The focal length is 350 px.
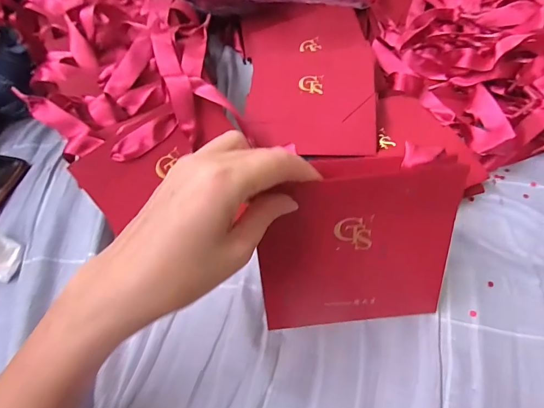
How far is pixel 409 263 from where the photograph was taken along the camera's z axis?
258mm

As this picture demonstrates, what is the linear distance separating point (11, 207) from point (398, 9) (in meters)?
0.532

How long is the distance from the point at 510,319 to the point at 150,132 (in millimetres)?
348

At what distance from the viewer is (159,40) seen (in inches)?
13.78

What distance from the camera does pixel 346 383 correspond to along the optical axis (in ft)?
0.857

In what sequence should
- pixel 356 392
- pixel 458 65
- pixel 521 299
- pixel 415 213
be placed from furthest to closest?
1. pixel 458 65
2. pixel 521 299
3. pixel 356 392
4. pixel 415 213

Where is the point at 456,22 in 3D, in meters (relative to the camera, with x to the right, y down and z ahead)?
(0.235, -0.230, 0.428)

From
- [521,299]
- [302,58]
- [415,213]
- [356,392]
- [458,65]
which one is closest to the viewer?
[415,213]

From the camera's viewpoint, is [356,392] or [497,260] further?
[497,260]

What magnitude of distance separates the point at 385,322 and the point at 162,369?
0.607 feet

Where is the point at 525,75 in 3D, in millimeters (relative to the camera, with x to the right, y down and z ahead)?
(278, -140, 367)

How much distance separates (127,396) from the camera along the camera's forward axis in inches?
10.54

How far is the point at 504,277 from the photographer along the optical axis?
29.4 centimetres

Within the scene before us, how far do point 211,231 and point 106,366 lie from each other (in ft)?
0.642

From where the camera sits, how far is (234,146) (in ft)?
0.688

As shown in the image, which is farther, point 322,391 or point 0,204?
point 0,204

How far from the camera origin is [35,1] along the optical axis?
394mm

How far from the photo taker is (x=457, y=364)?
263 millimetres

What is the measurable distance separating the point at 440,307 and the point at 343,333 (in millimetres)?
87

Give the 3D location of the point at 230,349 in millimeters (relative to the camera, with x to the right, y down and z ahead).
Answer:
(-33, 117, 279)

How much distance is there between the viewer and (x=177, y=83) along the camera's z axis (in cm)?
31.0

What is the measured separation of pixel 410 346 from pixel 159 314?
203mm

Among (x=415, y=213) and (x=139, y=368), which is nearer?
(x=415, y=213)
